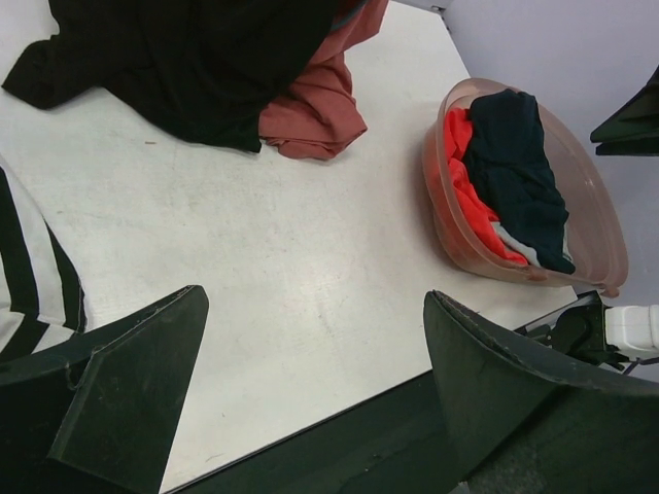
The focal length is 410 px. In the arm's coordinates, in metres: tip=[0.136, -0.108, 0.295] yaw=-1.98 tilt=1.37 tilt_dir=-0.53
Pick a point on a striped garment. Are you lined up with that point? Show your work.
Striped garment: pixel (42, 297)
Going straight down, the gripper lands at: (170, 385)
Gap right in the picture ≈ -0.116 m
Gap up in the picture ≈ 0.060 m
Picture right, in the arm's axes = (cos(yaw), sin(yaw)) = (cos(-1.98), sin(-1.98)) = (-0.398, -0.917)
Picture up, in the arm's axes = (-sin(yaw), cos(yaw)) = (0.917, -0.398)
Move = gap right · picture right + gap up · picture up = -0.116 · (-0.398, -0.917) + 0.060 · (0.917, -0.398) = (0.101, 0.082) m
Target = tip + move = (0.136, -0.108) + (0.101, 0.082) = (0.237, -0.026) m
Length of the move = √(0.101² + 0.082²) = 0.130 m
Lined up (within 0.02 m)? 0.130 ≥ 0.02, so no
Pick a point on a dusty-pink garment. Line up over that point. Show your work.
Dusty-pink garment: pixel (312, 122)
Going straight down, the gripper lands at: (170, 385)
Gap right in the picture ≈ 0.111 m
Gap up in the picture ≈ 0.330 m
Picture right, in the arm's axes = (cos(yaw), sin(yaw)) = (cos(-1.98), sin(-1.98)) = (-0.398, -0.917)
Picture up, in the arm's axes = (-sin(yaw), cos(yaw)) = (0.917, -0.398)
Move = gap right · picture right + gap up · picture up = 0.111 · (-0.398, -0.917) + 0.330 · (0.917, -0.398) = (0.258, -0.233) m
Target = tip + move = (0.136, -0.108) + (0.258, -0.233) = (0.394, -0.341) m
Length of the move = √(0.258² + (-0.233)²) = 0.348 m
Lined up to begin with (within 0.02 m)? 0.348 ≥ 0.02, so no
